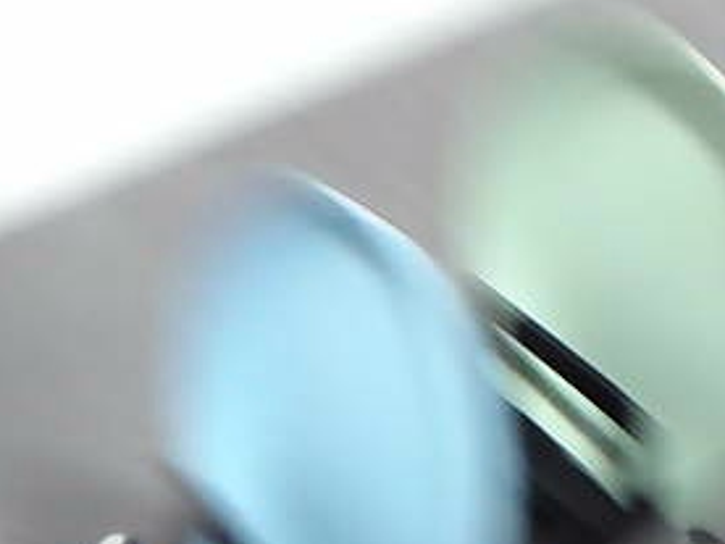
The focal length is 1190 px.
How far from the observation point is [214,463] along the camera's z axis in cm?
53.2

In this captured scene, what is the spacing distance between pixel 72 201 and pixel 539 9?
0.408m

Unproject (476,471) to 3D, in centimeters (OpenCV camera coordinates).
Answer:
(4.2, 7.4, 43.4)

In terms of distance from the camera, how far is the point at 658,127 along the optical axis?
1.739 feet

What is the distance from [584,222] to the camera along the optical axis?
1.874 feet

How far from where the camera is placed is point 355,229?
0.476 metres

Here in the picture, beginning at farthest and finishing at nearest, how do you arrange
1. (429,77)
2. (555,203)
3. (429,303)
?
(429,77), (555,203), (429,303)

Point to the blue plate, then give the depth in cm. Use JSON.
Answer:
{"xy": [342, 450], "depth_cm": 50.8}

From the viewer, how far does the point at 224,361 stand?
1.758 ft

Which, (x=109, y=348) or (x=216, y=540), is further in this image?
(x=109, y=348)

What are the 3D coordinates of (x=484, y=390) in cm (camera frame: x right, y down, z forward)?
(4.5, 4.3, 43.3)

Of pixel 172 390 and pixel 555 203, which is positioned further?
pixel 172 390

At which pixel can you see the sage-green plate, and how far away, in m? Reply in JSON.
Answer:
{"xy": [655, 264], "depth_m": 0.542}

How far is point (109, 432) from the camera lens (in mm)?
662

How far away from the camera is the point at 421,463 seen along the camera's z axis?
1.522 ft

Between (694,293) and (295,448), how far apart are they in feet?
0.625

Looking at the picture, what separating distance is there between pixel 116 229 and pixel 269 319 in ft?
1.054

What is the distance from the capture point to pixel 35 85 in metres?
0.804

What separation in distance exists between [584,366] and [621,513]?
7.4 cm
